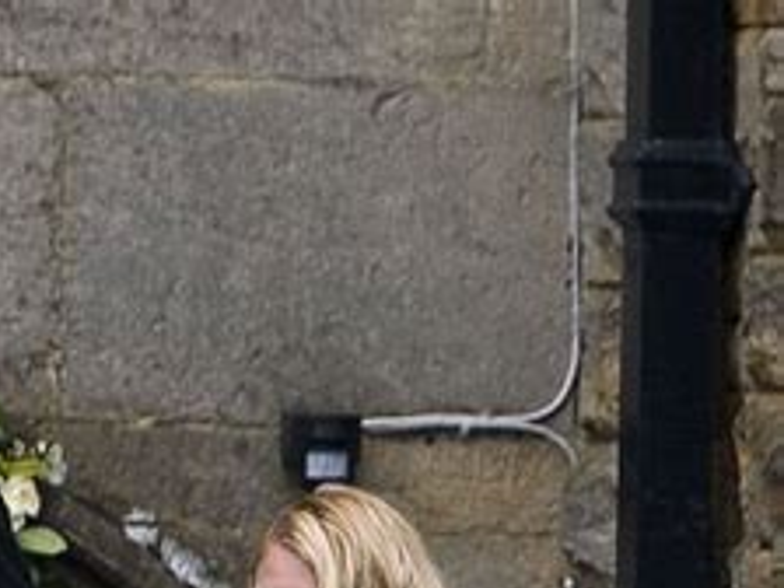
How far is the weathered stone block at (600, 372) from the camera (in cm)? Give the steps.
Edges: (602, 287), (598, 442)
Physical span: about 24.1 cm
Span in pixels = sqrt((602 - 598)^2 + (442 - 287)^2) = 155 px
Focal length: about 12910 px
Distance from the camera = focal length * physical span / span in pixels = 12910 * 24.1 / 155 = 2007.3 cm
